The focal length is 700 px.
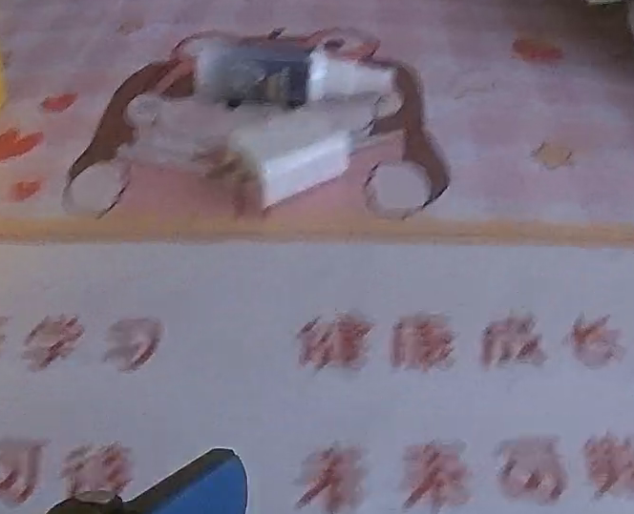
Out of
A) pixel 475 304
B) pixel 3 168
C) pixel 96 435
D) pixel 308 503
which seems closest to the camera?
pixel 308 503

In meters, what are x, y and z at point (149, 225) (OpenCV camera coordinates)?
(-0.084, -0.016, 0.351)

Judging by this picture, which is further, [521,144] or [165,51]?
[165,51]

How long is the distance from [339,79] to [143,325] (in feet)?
0.635

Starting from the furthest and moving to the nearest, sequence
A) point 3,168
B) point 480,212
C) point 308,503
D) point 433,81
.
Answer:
1. point 433,81
2. point 3,168
3. point 480,212
4. point 308,503

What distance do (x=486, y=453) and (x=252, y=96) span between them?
0.260 meters

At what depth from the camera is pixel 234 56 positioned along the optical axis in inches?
16.32

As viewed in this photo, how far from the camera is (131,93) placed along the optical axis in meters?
0.445

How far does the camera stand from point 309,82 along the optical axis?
41.2cm

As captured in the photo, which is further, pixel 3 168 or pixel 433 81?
pixel 433 81

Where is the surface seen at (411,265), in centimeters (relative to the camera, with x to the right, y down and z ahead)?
(4.3, 0.4, 32.9)

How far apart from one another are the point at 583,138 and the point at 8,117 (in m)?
0.365

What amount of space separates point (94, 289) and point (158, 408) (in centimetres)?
7.6

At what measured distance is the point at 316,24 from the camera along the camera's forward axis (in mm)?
519

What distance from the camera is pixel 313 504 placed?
0.795 ft

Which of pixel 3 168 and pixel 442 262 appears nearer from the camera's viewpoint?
pixel 442 262

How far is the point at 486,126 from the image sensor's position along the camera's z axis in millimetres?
415

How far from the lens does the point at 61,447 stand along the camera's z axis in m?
0.259

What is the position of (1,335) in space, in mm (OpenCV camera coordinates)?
(-144, 33, 300)

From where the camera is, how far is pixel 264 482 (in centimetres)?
24.9

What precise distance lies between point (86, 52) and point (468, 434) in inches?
15.36

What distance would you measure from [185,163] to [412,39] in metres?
0.209

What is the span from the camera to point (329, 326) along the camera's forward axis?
303 mm
